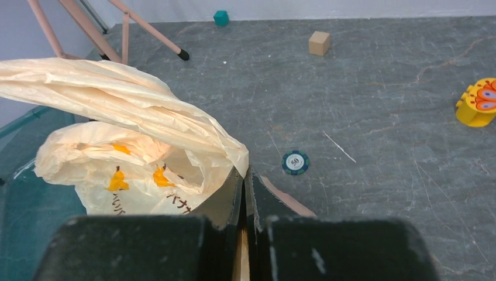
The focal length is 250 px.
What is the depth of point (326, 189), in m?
0.346
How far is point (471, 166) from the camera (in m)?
0.315
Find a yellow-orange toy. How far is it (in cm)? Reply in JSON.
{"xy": [476, 105], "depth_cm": 32.4}
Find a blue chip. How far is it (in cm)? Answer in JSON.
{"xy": [295, 159], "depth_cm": 37.9}
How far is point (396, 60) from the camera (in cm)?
43.5
